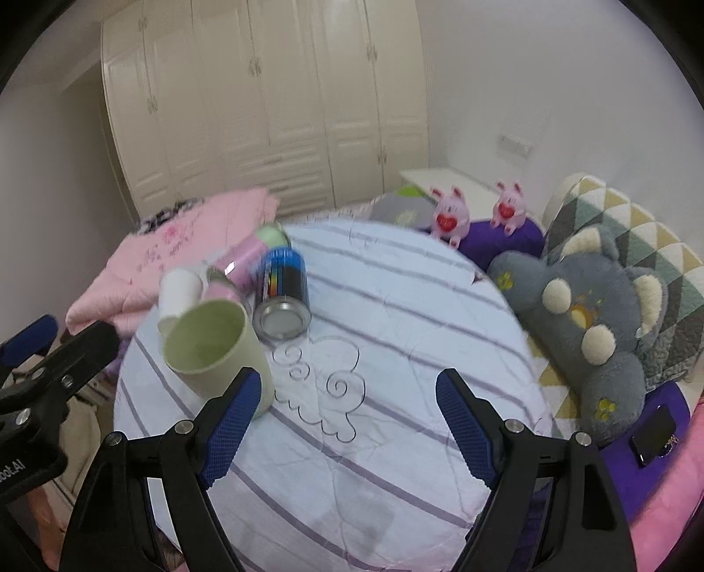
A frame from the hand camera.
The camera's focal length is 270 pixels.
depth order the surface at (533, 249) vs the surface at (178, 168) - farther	the surface at (178, 168)
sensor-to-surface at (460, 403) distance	3 inches
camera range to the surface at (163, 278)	13 inches
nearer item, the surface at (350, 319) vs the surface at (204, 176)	the surface at (350, 319)
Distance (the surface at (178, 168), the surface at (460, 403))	84 inches
